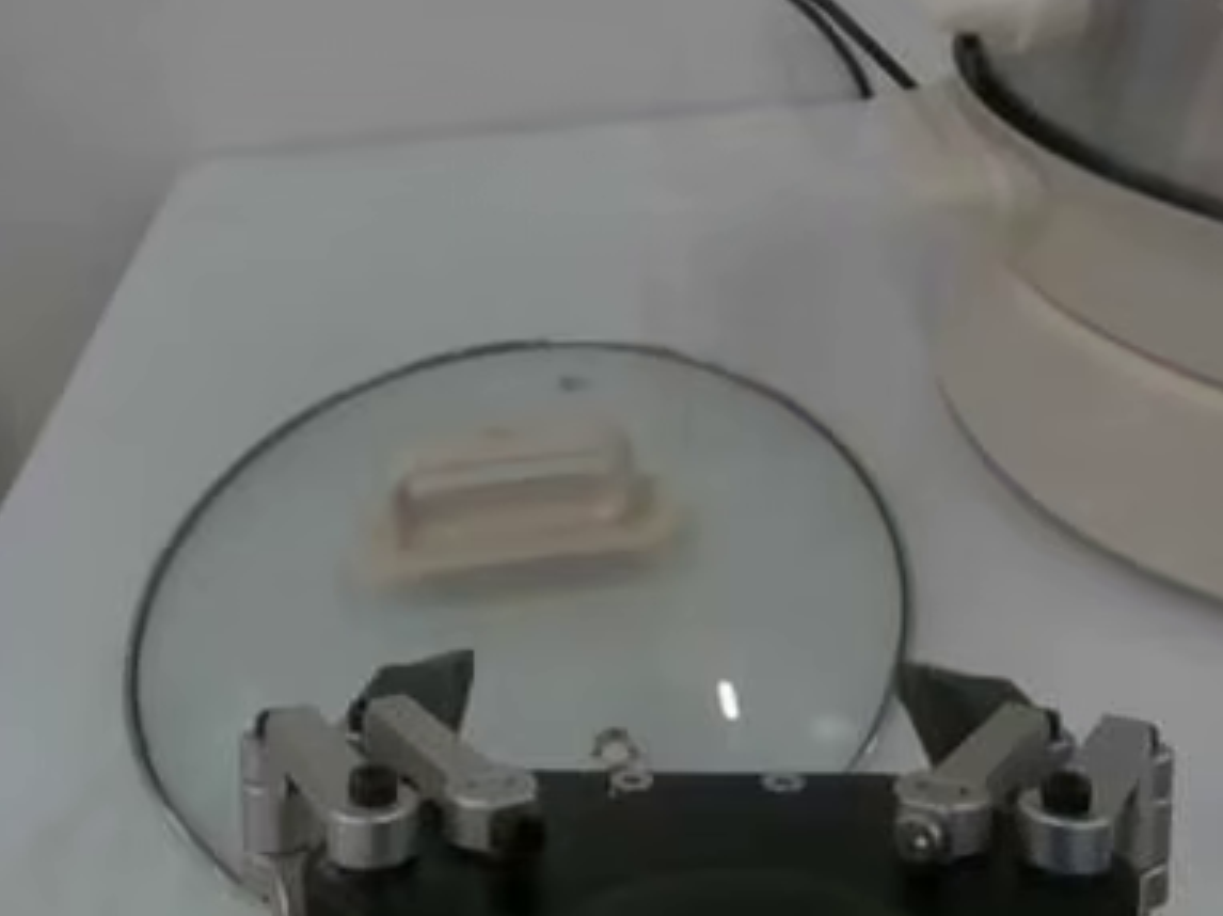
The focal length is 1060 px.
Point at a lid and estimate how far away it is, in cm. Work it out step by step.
Position in the image: (568, 507)
Edges: (132, 649), (889, 518)
Size in the image = √((889 - 132)² + (649 - 518)²) = 768 px
Physical size ≈ 27.5 cm
Depth = focal length · physical size / size in the image = 1060 · 27.5 / 768 = 38.0 cm
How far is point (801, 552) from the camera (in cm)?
38.2
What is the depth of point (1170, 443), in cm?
33.4
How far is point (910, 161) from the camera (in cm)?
35.8
